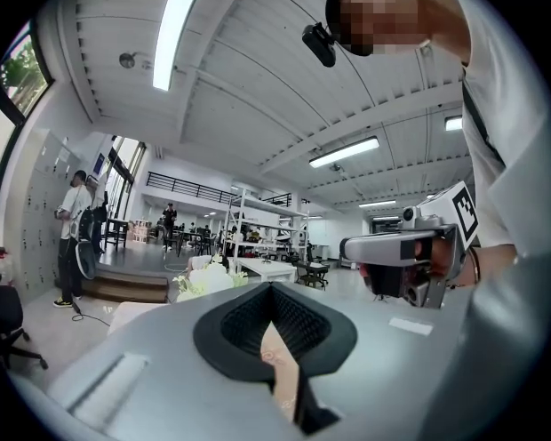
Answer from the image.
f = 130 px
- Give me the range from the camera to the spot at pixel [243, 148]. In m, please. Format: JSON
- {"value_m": 2.52}
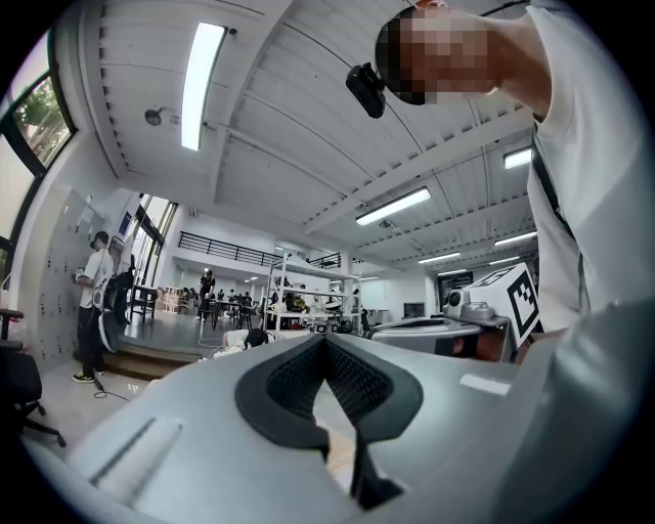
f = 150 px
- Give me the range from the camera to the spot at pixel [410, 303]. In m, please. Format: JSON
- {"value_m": 4.88}
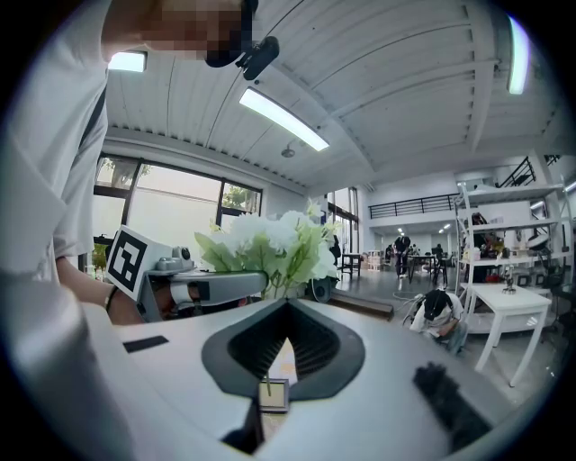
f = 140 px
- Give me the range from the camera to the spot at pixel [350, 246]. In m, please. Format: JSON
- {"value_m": 4.94}
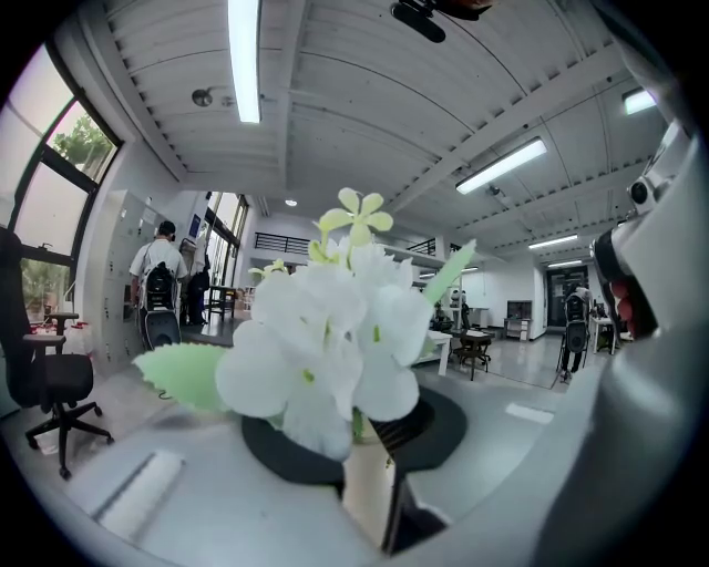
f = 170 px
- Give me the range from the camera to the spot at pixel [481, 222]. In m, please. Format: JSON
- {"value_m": 2.94}
